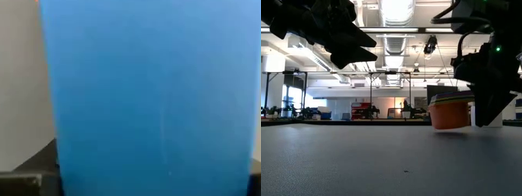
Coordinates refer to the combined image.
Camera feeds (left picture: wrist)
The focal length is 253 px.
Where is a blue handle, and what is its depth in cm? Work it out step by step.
Location: (153, 79)
Edges: (51, 79), (259, 79)
Size in the image = 259 - 51 = 208 px
True size ≈ 4.5 cm
Depth = focal length · true size / size in the image = 253 · 4.5 / 208 = 5.5 cm
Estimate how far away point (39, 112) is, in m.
0.123
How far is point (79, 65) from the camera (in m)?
0.054
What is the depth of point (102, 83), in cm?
5.4
